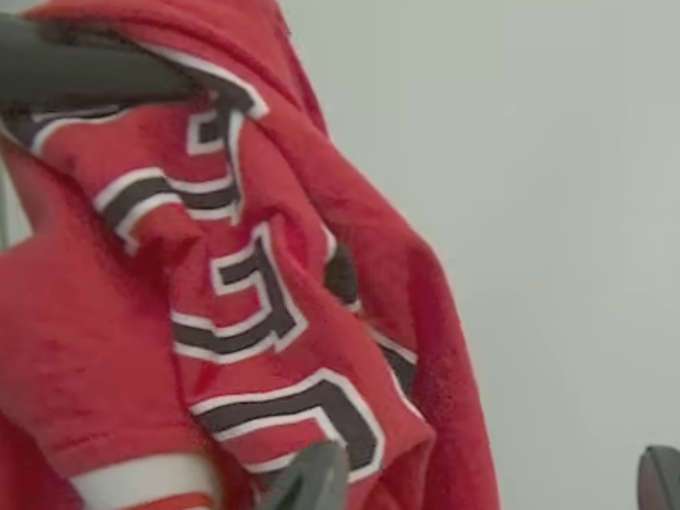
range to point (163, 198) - 6 inches
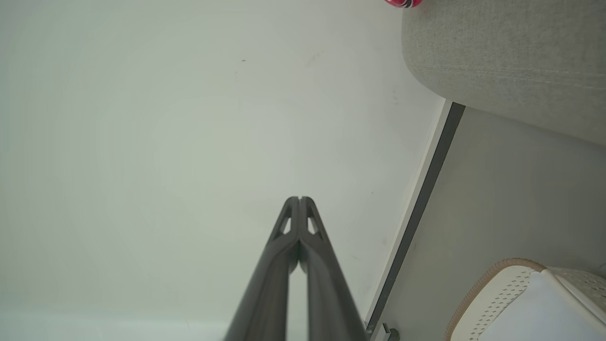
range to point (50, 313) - 35 inches
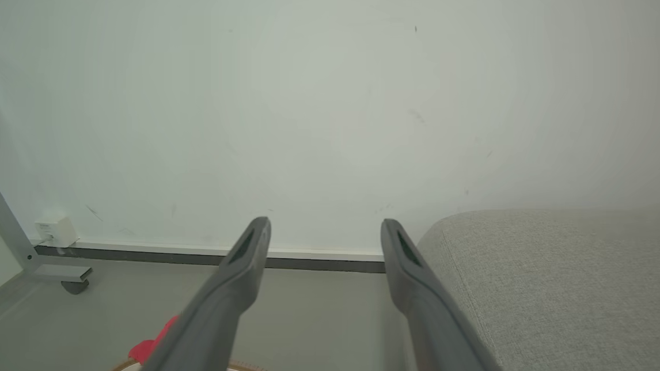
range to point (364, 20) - 21 inches
